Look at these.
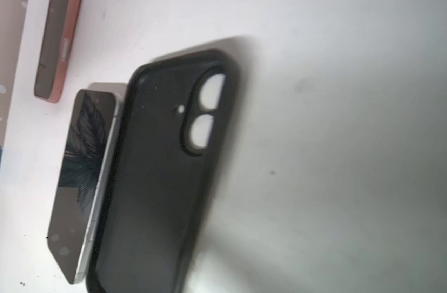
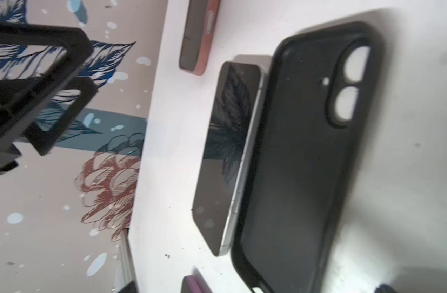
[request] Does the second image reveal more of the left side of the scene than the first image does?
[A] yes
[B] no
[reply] A
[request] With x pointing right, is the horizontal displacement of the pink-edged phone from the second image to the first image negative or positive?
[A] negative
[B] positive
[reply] A
